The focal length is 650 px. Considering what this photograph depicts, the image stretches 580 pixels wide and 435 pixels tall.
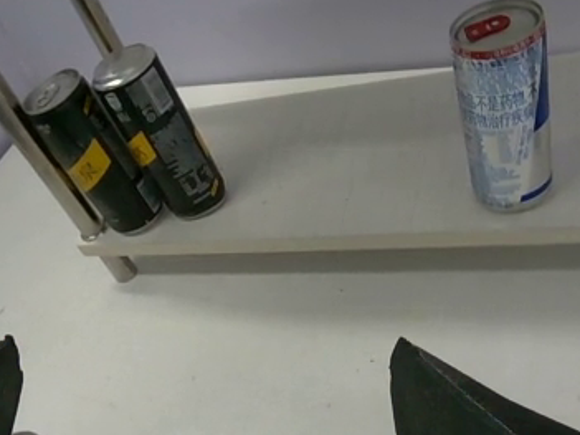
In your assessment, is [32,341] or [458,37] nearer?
[458,37]

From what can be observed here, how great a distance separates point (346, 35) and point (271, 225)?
299 mm

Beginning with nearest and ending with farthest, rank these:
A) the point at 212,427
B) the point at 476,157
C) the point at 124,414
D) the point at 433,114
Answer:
the point at 476,157 < the point at 212,427 < the point at 124,414 < the point at 433,114

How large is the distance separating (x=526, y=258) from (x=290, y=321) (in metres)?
0.19

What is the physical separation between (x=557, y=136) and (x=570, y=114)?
2.5cm

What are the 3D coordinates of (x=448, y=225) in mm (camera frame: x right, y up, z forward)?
(113, -7, 481)

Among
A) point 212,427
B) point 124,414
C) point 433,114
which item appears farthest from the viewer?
point 433,114

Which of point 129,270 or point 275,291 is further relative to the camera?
point 129,270

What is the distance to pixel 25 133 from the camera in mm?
525

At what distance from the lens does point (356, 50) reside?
2.466ft

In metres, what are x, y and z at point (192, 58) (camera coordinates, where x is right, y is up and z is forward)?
(-0.126, 0.202, 0.846)

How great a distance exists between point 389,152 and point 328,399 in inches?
8.27

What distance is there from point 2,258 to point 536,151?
597 millimetres

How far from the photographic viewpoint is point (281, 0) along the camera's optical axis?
73.9 cm

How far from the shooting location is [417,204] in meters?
0.51

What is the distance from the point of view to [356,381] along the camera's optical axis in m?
0.49

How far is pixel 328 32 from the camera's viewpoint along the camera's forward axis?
748mm

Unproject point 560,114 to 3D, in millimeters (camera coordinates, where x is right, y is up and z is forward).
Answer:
(205, 77, 525)

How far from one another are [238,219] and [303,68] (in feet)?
0.99

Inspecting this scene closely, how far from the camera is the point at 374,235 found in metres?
0.50

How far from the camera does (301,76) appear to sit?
806 millimetres

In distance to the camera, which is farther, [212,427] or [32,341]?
[32,341]

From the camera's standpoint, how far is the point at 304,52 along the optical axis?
77.8 cm
